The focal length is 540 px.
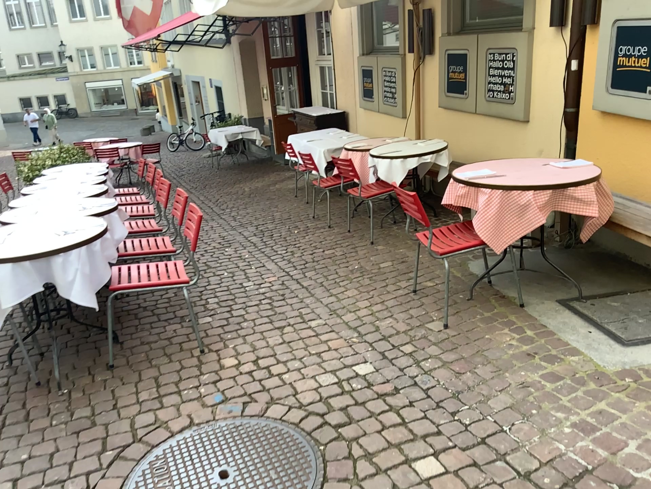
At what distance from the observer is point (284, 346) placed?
299 cm

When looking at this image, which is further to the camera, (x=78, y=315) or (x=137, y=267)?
(x=78, y=315)

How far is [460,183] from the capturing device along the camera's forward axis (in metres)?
3.09

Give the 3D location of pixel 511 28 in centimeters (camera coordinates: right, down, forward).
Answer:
(155, -175, 439)

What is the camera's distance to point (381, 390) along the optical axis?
2.47 m

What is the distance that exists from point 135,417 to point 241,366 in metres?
0.59

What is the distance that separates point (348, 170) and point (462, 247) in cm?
201

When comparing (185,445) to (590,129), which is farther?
(590,129)

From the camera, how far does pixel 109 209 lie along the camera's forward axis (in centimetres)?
357

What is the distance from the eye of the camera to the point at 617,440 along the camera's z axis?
1965mm

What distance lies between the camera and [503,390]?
7.73 feet

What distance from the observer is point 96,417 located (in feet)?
8.00

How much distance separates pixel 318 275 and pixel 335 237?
98 centimetres

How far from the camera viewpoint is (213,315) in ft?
11.4

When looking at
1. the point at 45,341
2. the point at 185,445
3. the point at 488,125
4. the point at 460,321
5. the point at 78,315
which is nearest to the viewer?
the point at 185,445

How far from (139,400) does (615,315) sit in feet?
8.09

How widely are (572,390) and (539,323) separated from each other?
0.62 m

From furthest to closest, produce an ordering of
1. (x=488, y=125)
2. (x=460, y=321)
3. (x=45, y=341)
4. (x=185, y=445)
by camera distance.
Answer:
(x=488, y=125) → (x=45, y=341) → (x=460, y=321) → (x=185, y=445)

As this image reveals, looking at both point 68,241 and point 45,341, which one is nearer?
point 68,241

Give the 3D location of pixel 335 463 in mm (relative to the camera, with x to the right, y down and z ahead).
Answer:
(58, 808, 2004)

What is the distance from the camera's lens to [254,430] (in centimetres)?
225

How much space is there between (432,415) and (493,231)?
1.15 m

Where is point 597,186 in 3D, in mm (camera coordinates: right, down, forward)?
(1457, -308, 2842)
